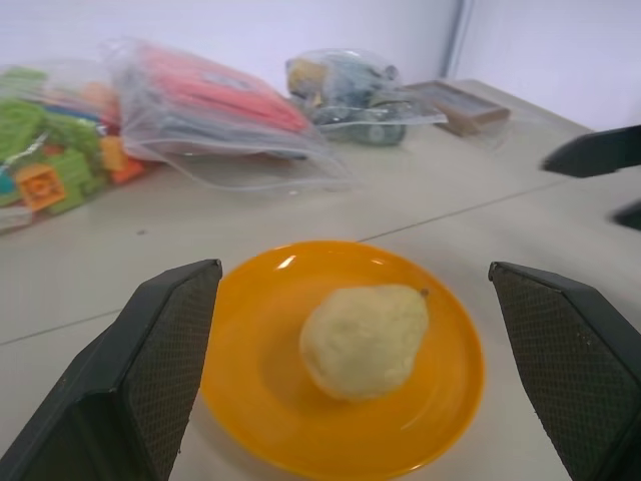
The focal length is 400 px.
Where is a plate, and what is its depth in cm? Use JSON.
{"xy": [258, 390], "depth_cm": 24.4}
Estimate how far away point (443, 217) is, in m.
0.425
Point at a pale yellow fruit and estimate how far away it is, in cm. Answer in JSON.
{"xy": [362, 338], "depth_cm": 21.6}
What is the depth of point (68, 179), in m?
0.370
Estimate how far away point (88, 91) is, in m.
0.457
